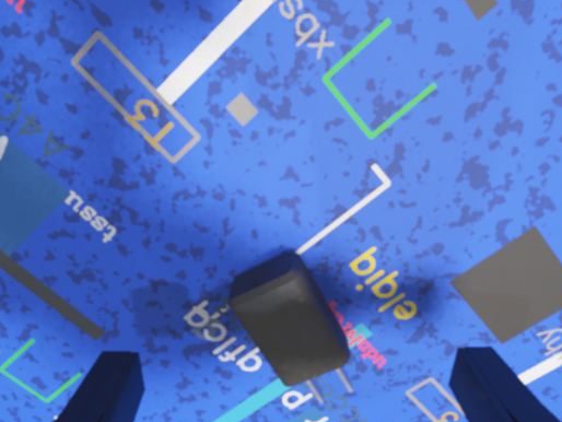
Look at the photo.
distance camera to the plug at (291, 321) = 5.1 inches
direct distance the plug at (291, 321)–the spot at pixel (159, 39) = 3.9 inches
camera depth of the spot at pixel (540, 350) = 6.2 inches
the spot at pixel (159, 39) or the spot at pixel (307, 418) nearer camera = The spot at pixel (159, 39)
